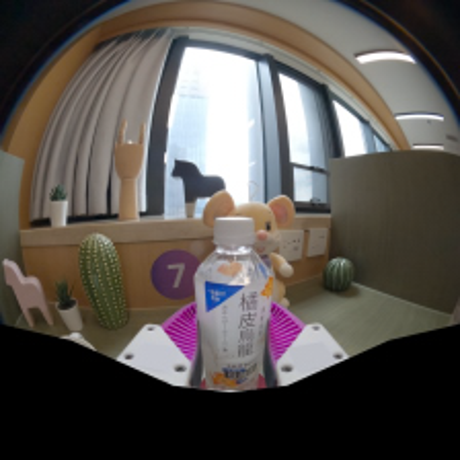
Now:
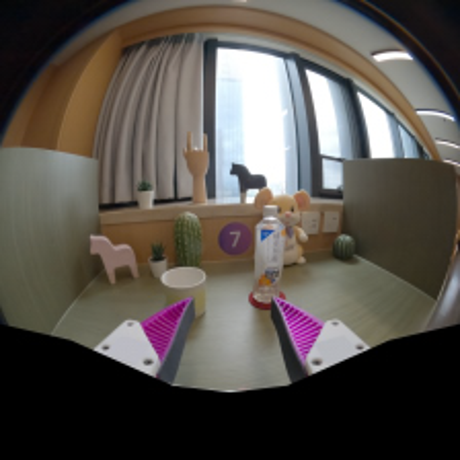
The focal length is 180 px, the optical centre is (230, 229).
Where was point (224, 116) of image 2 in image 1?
[181, 117]
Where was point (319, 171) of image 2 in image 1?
[290, 185]
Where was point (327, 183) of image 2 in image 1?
[298, 196]
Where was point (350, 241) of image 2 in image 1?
[349, 266]
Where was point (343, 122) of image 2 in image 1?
[316, 129]
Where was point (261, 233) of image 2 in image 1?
[207, 291]
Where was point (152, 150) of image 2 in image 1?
[87, 152]
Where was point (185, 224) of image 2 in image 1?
[90, 254]
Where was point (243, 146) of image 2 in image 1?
[200, 153]
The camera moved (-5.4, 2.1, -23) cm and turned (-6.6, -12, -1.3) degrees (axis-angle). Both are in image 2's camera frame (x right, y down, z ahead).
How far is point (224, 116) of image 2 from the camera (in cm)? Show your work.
Same point in image 1: (181, 117)
Lens distortion: too large to triangulate
Estimated depth ≈ 106.9 cm
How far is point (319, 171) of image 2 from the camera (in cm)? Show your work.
Same point in image 1: (290, 185)
Lens distortion: too large to triangulate
Estimated depth ≈ 119.1 cm
